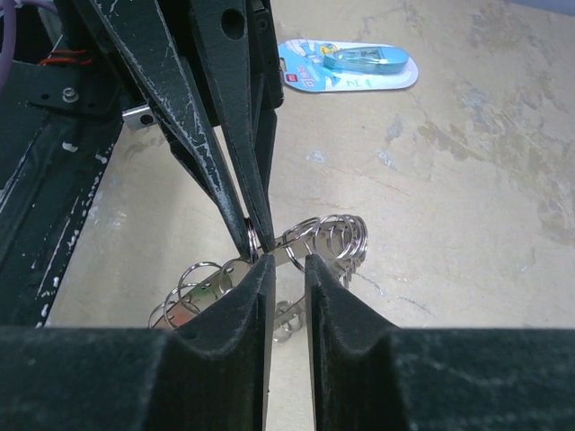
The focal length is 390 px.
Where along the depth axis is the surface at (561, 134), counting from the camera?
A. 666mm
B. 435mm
B
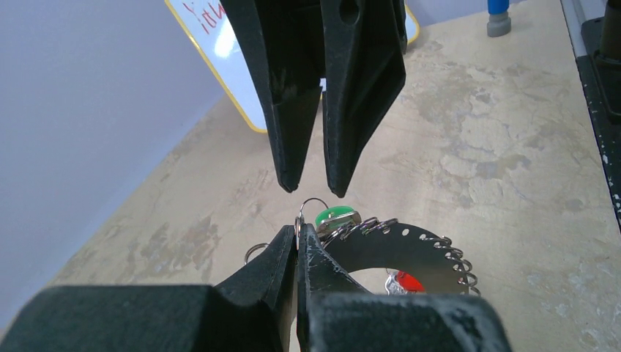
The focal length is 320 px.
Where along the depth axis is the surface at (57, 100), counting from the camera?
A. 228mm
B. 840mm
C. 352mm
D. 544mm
D
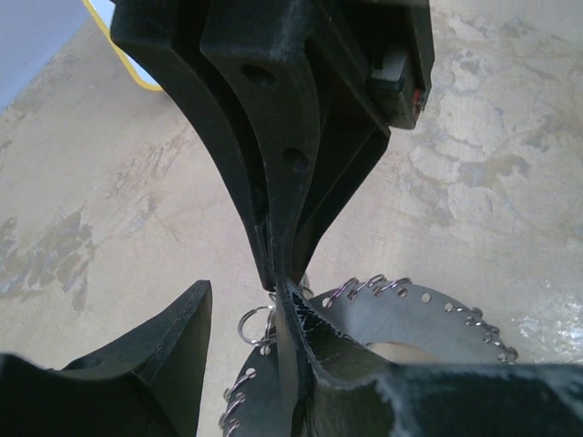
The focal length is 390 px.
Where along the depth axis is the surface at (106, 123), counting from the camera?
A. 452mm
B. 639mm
A
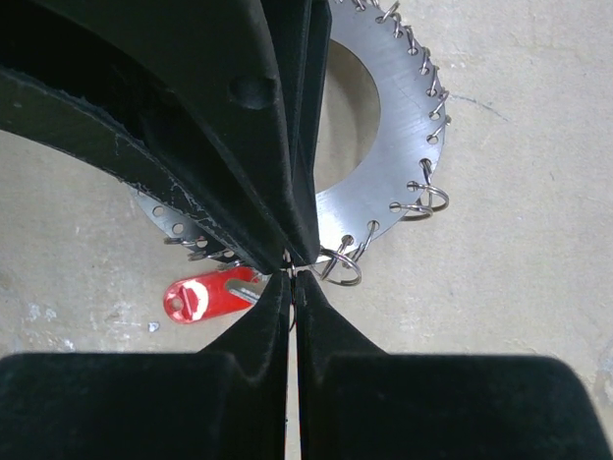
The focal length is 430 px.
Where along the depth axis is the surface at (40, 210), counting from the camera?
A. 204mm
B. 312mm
A
